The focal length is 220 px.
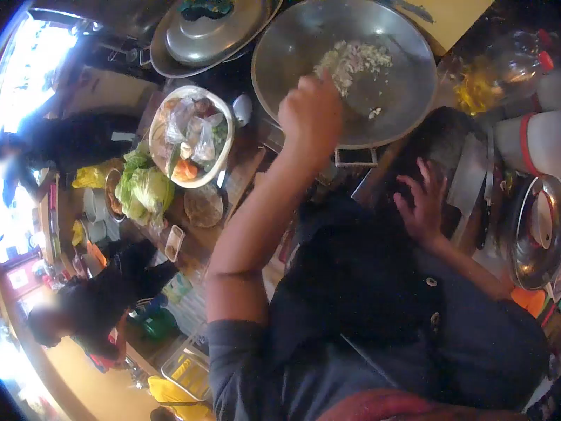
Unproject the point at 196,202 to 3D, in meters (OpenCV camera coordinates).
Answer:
(-0.311, -0.031, 0.761)

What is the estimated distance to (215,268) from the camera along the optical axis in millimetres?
290

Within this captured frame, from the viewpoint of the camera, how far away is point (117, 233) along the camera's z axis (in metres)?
2.00

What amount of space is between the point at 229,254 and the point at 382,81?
19.75 inches

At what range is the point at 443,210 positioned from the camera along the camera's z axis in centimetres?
34.8

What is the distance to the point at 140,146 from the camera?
0.70 meters

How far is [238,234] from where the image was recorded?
27.9 centimetres

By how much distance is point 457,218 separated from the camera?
0.34 meters

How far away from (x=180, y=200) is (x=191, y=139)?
0.29 meters

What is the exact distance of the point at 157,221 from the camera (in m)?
0.68

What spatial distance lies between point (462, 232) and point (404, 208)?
6.58 inches

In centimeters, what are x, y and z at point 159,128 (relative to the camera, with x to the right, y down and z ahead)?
(-42.3, -28.5, 62.8)

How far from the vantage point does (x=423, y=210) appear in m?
0.34

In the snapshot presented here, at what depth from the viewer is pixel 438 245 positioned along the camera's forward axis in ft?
1.06

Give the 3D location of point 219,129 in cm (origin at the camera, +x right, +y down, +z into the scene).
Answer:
(-19.4, -25.8, 63.6)
